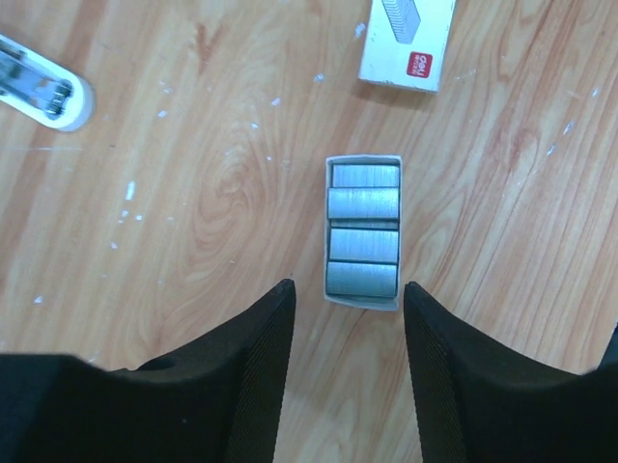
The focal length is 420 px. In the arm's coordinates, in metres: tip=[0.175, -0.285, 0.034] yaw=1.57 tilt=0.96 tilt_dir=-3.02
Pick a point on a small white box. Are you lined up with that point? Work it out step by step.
Small white box: at (409, 23)
Going straight down, the gripper lands at: (352, 286)
Offset right in the image ~ 0.021 m
Offset up in the image ~ 0.098 m
Image right, in the arm's axes = (cos(yaw), sin(yaw)) = (cos(1.57), sin(1.57)) = (0.001, 1.000)
Image up, in the arm's axes = (-sin(yaw), cos(yaw)) = (-1.000, 0.001)
Move = offset right * image right + offset up * image up = 0.021 * (0.001, 1.000) + 0.098 * (-1.000, 0.001) = (-0.098, 0.021) m
Target = tip + move = (0.175, -0.285) + (-0.098, 0.021) = (0.077, -0.264) m
Distance to move = sqrt((-0.098)**2 + 0.021**2) = 0.100 m
Lined up (within 0.02 m)? 0.100 >= 0.02, so no
